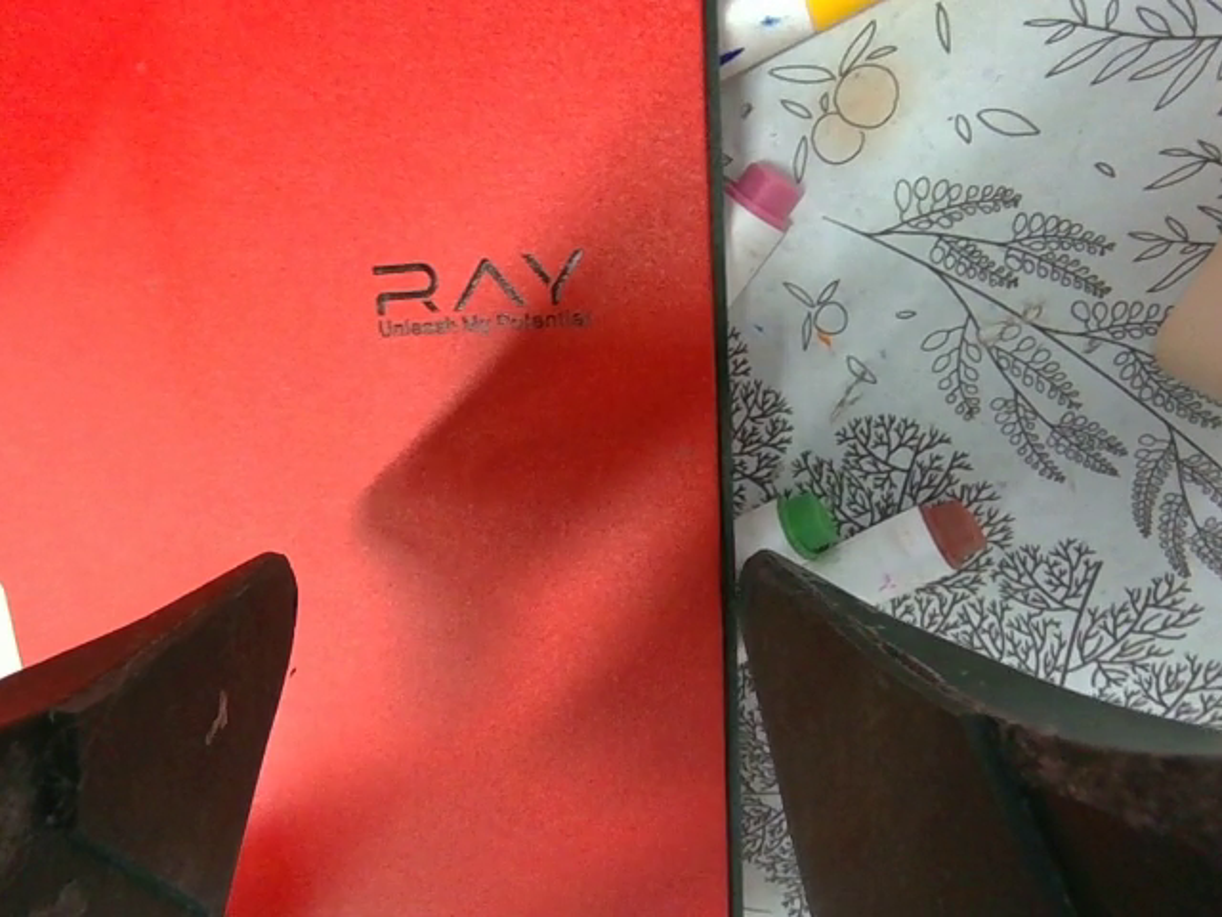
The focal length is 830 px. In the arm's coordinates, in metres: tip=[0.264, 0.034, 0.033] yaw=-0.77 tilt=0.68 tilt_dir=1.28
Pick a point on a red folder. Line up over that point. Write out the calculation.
Red folder: pixel (251, 285)
Where the gripper would land: (537, 546)
Error right in the image ≈ -0.059 m
Error up in the image ≈ 0.048 m
Image right, in the arm's axes = (cos(yaw), sin(yaw)) = (cos(-0.77), sin(-0.77)) = (0.718, -0.696)
Image up, in the arm's axes = (-sin(yaw), cos(yaw)) = (0.696, 0.718)
Move = error right × image right + error up × image up = -0.059 × (0.718, -0.696) + 0.048 × (0.696, 0.718) = (-0.009, 0.076) m
Goal = tip + move = (0.264, 0.034) + (-0.009, 0.076) = (0.255, 0.110) m
Distance to move = √((-0.009)² + 0.076²) = 0.077 m
Already lined up (within 0.02 m)? 0.077 ≥ 0.02, so no
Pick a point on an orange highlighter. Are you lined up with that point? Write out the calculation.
Orange highlighter: pixel (745, 39)
Where the gripper would land: (537, 546)
Error right in the image ≈ 0.032 m
Error up in the image ≈ 0.089 m
Image right, in the arm's axes = (cos(yaw), sin(yaw)) = (cos(-0.77), sin(-0.77)) = (0.718, -0.696)
Image up, in the arm's axes = (-sin(yaw), cos(yaw)) = (0.696, 0.718)
Move = error right × image right + error up × image up = 0.032 × (0.718, -0.696) + 0.089 × (0.696, 0.718) = (0.085, 0.042) m
Goal = tip + move = (0.264, 0.034) + (0.085, 0.042) = (0.349, 0.076) m
Distance to move = √(0.085² + 0.042²) = 0.095 m
Lined up (within 0.02 m)? 0.095 ≥ 0.02, so no
